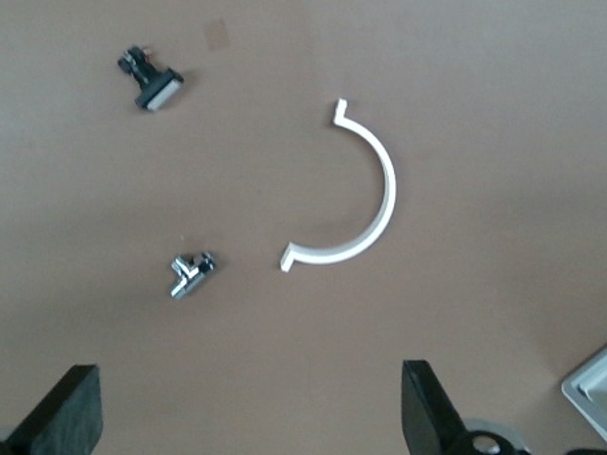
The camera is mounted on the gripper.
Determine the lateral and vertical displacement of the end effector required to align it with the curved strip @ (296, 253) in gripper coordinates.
Right 2.0 cm and down 5.3 cm
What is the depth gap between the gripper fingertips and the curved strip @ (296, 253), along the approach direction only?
Around 39.9 cm
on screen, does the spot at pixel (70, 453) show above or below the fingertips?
Below
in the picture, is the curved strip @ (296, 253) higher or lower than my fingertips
Higher
